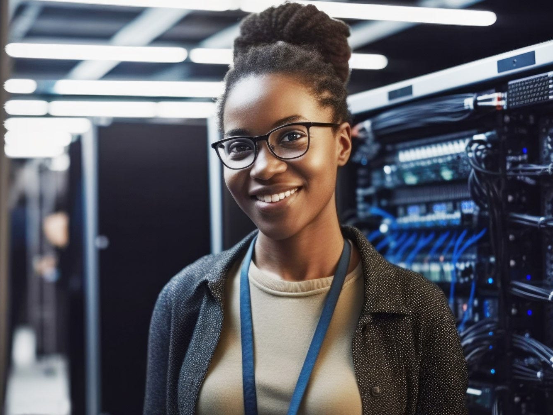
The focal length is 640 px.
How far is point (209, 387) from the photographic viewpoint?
1205 mm

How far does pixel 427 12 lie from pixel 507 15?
6.20ft

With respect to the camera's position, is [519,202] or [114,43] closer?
[519,202]

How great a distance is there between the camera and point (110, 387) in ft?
8.44

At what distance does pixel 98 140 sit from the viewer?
2.60 metres

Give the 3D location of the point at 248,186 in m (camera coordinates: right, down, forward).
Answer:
(-0.05, -0.04, 1.23)

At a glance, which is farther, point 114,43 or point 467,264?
point 114,43

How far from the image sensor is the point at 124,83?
311 inches

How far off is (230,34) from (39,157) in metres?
5.94

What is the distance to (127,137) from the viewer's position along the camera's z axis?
257cm

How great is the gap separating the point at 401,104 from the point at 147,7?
4.68m

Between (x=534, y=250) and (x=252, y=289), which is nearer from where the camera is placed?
(x=252, y=289)

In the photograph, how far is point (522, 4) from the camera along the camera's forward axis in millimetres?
6020

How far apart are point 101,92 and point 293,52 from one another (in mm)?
7532

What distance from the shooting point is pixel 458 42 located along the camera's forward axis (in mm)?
7109

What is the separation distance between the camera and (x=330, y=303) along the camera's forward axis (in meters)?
1.21

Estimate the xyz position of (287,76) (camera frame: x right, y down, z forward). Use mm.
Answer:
(21, -254, 1243)

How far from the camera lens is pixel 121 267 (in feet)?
8.44

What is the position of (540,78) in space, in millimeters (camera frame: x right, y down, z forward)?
(629, -307, 1523)

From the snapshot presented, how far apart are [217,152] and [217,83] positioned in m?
6.41

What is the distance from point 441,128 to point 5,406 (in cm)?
168

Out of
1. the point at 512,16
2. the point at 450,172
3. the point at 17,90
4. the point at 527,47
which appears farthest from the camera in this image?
the point at 17,90

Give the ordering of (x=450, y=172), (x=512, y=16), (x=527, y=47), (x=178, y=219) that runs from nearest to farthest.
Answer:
(x=527, y=47) → (x=450, y=172) → (x=178, y=219) → (x=512, y=16)
